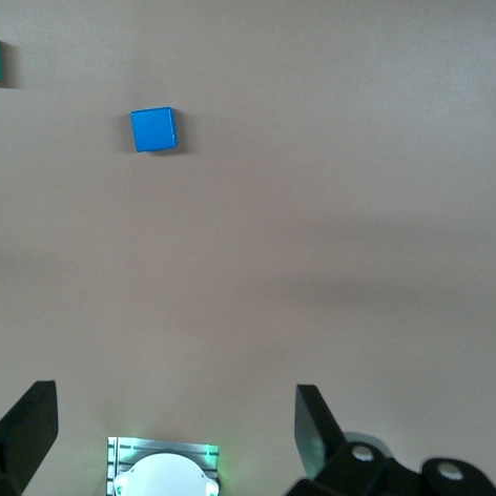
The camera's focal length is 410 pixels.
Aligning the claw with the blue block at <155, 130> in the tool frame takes 0.05 m to the left and 0.16 m up.
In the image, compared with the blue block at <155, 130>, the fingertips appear lower.
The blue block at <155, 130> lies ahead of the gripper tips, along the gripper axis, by 0.36 m.
